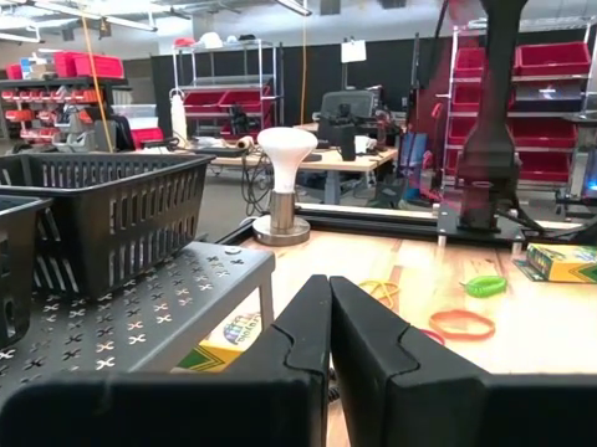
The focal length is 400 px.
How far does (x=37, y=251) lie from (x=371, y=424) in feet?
0.528

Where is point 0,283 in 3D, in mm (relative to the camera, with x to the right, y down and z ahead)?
(-100, 20, 132)

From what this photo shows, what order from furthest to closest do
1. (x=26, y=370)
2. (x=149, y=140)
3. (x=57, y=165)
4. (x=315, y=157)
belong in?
1. (x=149, y=140)
2. (x=315, y=157)
3. (x=57, y=165)
4. (x=26, y=370)

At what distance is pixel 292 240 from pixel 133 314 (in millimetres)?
481

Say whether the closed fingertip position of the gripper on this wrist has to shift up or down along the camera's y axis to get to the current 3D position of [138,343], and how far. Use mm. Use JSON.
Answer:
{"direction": "down", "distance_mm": 25}

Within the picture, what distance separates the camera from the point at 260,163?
2.140 m

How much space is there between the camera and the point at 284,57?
4294 millimetres

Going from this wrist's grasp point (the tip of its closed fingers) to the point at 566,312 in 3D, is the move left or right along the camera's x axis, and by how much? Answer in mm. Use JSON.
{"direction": "right", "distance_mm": 281}

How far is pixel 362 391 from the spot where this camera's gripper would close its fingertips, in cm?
3.8

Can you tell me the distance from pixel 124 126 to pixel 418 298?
239.1 centimetres

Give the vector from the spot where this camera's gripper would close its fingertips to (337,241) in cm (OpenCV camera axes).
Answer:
(5.6, 1.0, 55.9)

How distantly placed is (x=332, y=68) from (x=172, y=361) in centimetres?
424.2

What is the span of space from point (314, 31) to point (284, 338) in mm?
4546

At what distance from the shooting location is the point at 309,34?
13.695 ft

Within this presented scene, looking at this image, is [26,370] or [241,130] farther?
[241,130]

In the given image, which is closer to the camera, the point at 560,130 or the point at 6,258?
the point at 6,258

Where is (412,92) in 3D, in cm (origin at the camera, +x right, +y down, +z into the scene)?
(100.7, -116.2, 358.5)

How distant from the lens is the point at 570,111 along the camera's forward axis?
346.3cm

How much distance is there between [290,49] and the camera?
4290 mm

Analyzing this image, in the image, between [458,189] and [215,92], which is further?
[215,92]

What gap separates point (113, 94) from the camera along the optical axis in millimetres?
2775

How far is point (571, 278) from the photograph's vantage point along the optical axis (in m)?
0.502

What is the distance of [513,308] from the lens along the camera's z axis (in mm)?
444

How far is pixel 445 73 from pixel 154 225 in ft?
12.767

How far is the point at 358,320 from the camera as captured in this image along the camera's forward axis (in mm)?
78

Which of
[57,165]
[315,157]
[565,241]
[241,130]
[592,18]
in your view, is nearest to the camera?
[57,165]

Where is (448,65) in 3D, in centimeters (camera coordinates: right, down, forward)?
(132.1, -139.9, 356.8)
